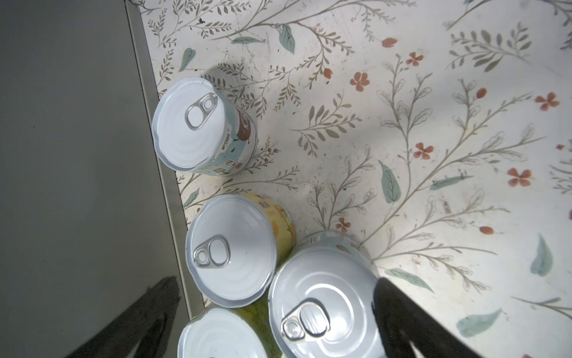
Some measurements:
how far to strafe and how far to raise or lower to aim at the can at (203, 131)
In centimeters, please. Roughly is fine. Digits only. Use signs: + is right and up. (-6, 4)
